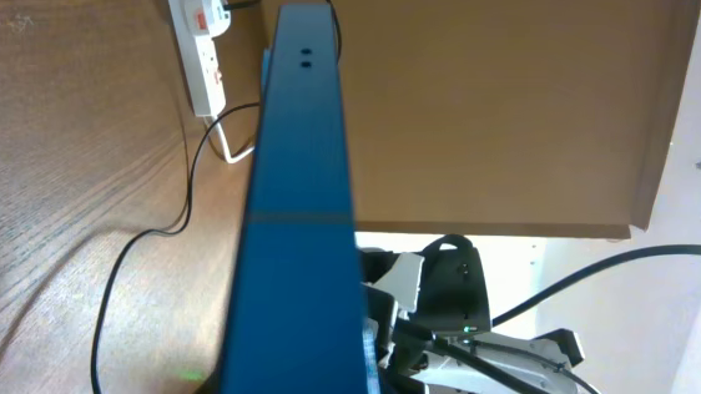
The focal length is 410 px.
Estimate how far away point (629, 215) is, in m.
0.871
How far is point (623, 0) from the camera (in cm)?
72.9
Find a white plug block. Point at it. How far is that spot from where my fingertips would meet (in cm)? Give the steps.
Where the fingertips would meet: at (304, 314), depth ~ 9.5 cm
White plug block: at (196, 45), depth ~ 49.9 cm
Ahead = object depth - fingertip depth = 49.9 - 9.5 = 40.4 cm
Right of the fingertips ~ -13.8 cm
Down from the fingertips ~ -18.8 cm
Straight-line distance = sqrt(ahead**2 + right**2 + down**2) = sqrt(40.4**2 + (-13.8)**2 + (-18.8)**2) = 46.6 cm
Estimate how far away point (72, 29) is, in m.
0.333
